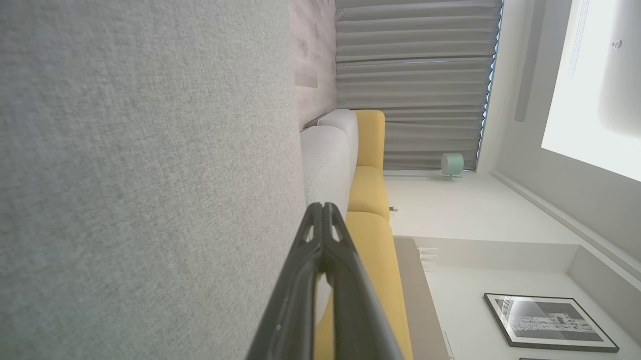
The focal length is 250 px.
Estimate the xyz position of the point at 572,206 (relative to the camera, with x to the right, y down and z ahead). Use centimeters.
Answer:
(233.9, 13.8, 217.8)

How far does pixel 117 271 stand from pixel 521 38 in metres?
4.213

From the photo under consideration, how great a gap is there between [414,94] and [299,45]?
226.0cm

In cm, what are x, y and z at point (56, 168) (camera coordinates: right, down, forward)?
(-10.3, -0.9, 9.1)

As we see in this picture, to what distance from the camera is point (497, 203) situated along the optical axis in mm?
2598

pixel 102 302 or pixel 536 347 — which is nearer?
pixel 102 302

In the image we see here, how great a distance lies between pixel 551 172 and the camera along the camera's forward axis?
2.461 m

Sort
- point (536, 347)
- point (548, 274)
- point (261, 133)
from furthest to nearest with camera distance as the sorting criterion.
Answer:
point (548, 274) → point (536, 347) → point (261, 133)

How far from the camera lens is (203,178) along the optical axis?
168 millimetres

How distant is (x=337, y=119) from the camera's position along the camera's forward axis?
76.62 inches

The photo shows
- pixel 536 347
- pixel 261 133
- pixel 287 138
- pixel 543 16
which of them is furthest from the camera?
pixel 543 16

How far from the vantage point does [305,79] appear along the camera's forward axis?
1.823 metres

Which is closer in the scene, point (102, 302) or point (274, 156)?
point (102, 302)

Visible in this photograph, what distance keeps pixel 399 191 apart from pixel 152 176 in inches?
119.96

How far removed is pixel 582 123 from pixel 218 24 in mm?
3109

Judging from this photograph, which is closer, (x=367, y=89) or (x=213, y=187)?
(x=213, y=187)

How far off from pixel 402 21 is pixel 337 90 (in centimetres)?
115.9

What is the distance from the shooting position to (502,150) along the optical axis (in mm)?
3337

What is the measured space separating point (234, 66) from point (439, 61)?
146.40 inches

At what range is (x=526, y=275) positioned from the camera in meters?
1.944

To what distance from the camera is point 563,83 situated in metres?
2.260

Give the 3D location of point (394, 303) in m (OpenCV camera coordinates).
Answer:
(0.306, 0.467, 1.014)

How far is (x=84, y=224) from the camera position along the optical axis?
0.101 meters
